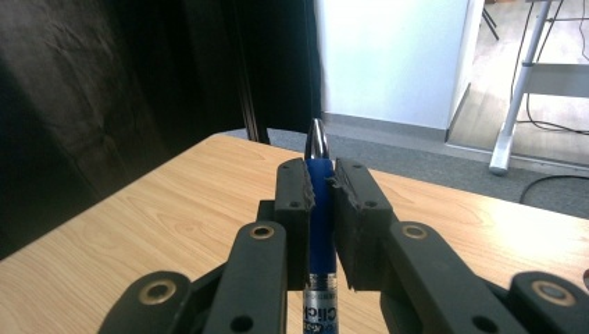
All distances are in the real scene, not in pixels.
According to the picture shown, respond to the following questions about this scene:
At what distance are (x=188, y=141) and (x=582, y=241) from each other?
1361mm

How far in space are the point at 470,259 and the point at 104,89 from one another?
1162mm

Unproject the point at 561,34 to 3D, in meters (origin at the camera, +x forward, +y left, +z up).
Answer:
(2.814, -2.508, 1.239)

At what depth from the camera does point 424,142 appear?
5.450 ft

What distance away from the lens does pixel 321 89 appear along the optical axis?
1.881m

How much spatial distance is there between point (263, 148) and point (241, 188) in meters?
0.112

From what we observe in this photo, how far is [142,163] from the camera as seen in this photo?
1215mm

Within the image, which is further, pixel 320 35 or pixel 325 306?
pixel 320 35

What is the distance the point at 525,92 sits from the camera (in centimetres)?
143.1

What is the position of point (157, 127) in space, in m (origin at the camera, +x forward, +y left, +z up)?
(1.243, 0.562, 0.162)

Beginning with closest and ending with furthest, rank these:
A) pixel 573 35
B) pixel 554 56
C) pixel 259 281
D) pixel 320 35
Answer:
pixel 259 281, pixel 320 35, pixel 554 56, pixel 573 35

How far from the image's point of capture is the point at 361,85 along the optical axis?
172.7 centimetres

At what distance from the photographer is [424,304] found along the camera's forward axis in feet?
0.176

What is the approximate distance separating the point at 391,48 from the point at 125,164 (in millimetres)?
1341

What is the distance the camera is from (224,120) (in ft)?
4.985

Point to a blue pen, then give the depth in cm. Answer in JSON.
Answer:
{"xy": [320, 233], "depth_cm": 9.7}

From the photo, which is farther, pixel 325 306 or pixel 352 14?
pixel 352 14

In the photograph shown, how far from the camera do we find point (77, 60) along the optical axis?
94.2 cm
